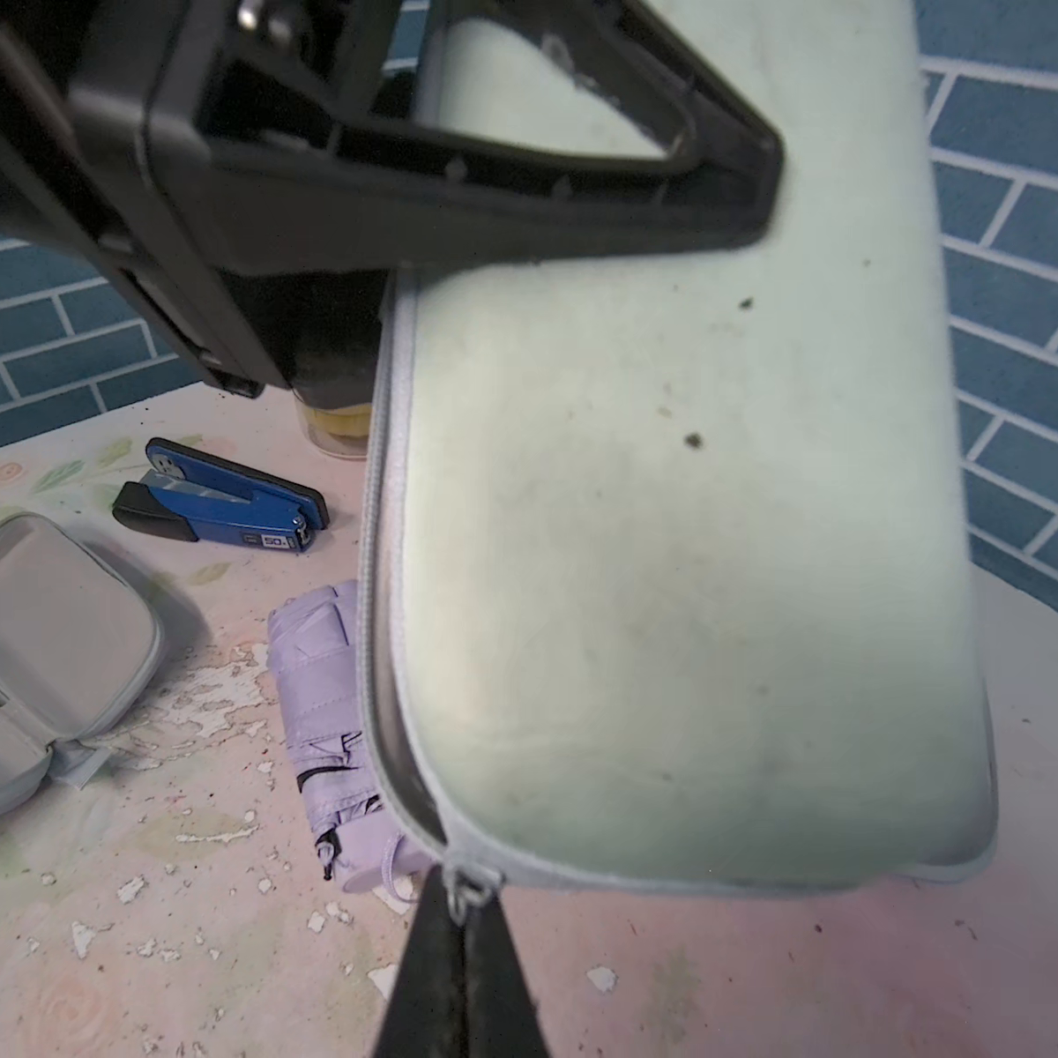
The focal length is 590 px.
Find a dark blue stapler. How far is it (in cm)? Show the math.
Position in the image: (204, 497)
Edge pixels: (140, 481), (312, 539)
Size in pixels = √((312 − 140)² + (539 − 481)²) = 182 px
True size ≈ 14.3 cm
Distance from the camera = focal length × true size ÷ size in pixels = 590 × 14.3 ÷ 182 = 46.4 cm
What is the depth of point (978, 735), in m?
0.09
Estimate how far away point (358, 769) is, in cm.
29.8
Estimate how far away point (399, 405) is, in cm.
9.5
